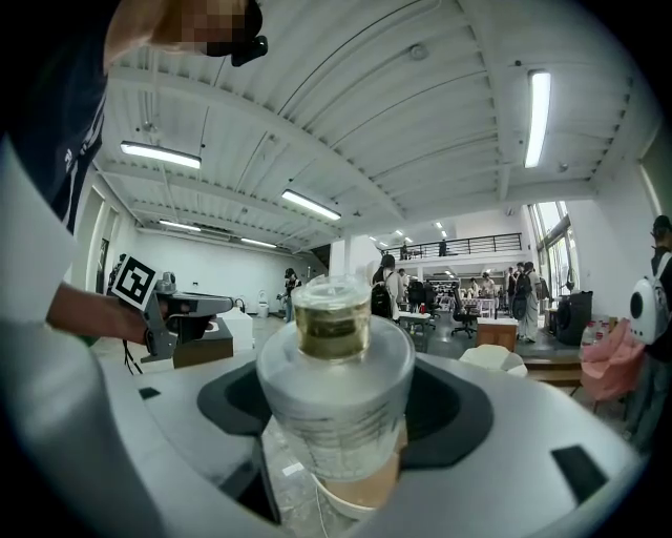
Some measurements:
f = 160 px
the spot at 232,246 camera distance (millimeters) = 5018
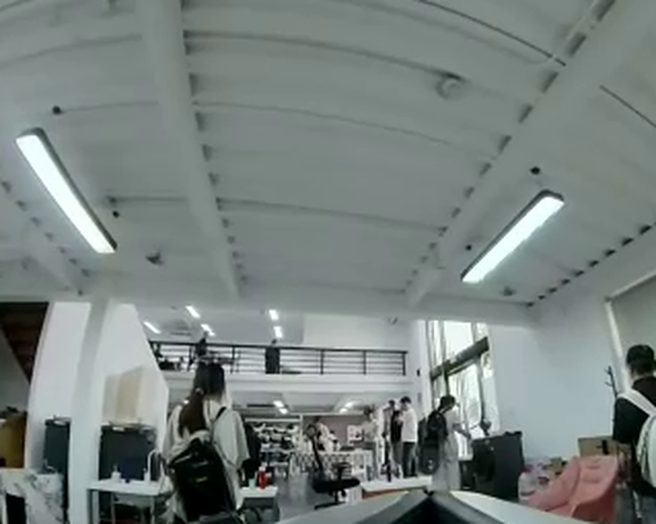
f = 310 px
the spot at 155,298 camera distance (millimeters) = 3477
